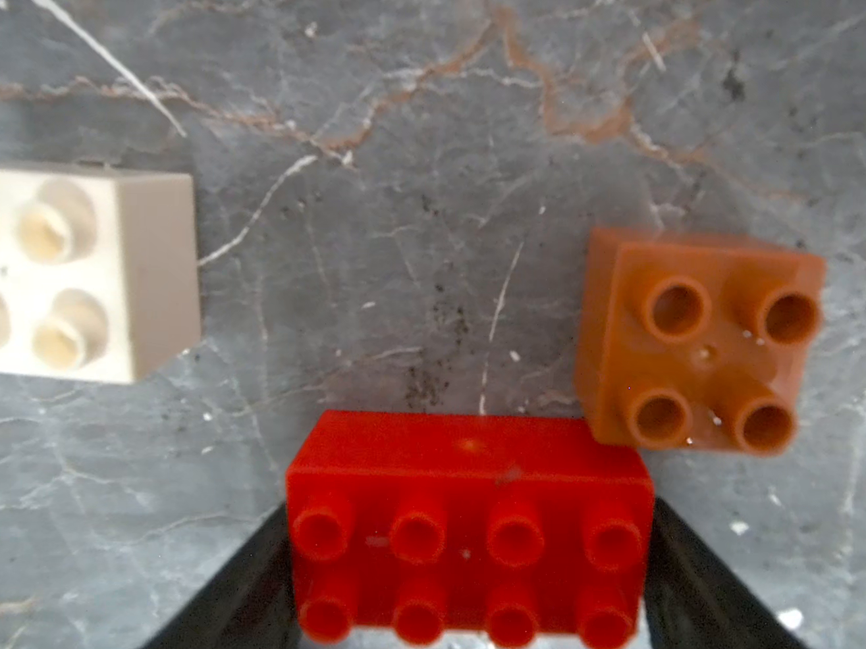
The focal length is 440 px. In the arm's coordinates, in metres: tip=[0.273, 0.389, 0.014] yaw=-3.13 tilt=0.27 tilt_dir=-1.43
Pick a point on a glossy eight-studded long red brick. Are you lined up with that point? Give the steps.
Glossy eight-studded long red brick: pixel (467, 543)
Going straight down, the gripper lands at: (484, 516)
Offset right in the picture ≈ -0.003 m
Offset up in the picture ≈ 0.008 m (measured in the arm's xy plane; from this camera angle, the point appears below the landing spot)
Picture right, in the arm's axes = (cos(yaw), sin(yaw)) = (cos(-3.13), sin(-3.13)) = (-1.000, -0.012)
Picture up, in the arm's axes = (-sin(yaw), cos(yaw)) = (0.012, -1.000)
Move = offset right × picture right + offset up × picture up = -0.003 × (-1.000, -0.012) + 0.008 × (0.012, -1.000) = (0.003, -0.008) m
Target = tip + move = (0.273, 0.389) + (0.003, -0.008) = (0.276, 0.381) m
Length of the move = √(0.003² + (-0.008)²) = 0.009 m
Lined up (within 0.02 m)? 0.009 < 0.02, so yes
